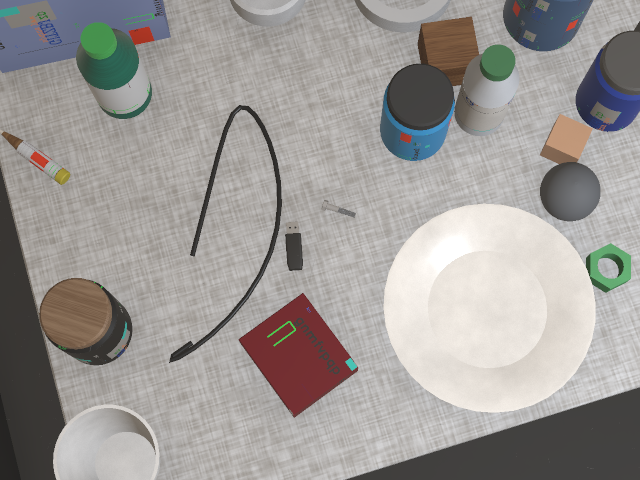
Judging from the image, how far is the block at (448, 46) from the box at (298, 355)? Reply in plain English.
33 cm

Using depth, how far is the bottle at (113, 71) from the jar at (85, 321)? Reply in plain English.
Around 23 cm, point to point.

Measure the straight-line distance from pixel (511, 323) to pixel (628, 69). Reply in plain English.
The distance is about 26 cm.

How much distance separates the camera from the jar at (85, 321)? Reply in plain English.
I'd estimate 99 cm.

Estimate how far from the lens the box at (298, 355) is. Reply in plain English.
Looks like 106 cm.

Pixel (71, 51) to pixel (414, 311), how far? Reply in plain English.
Best guess: 43 cm.

